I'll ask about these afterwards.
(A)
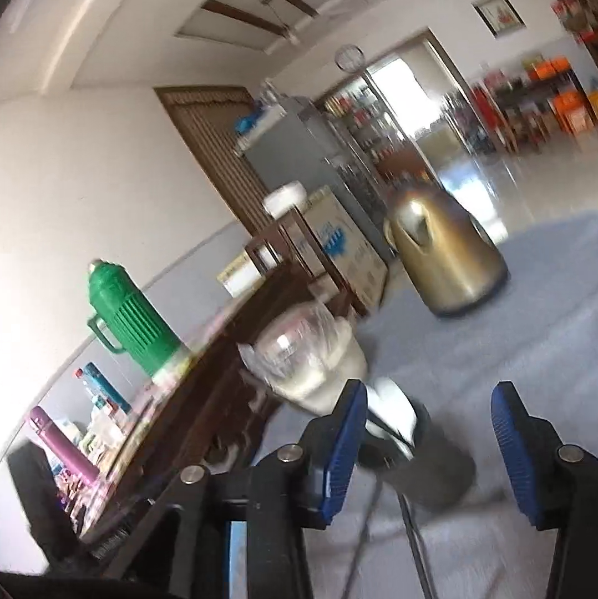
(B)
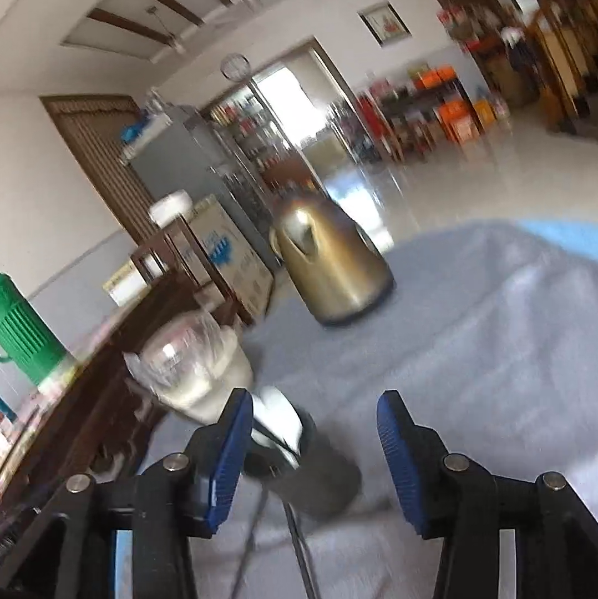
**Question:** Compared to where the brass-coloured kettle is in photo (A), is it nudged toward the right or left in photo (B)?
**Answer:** left

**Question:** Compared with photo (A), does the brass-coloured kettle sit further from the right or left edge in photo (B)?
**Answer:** right

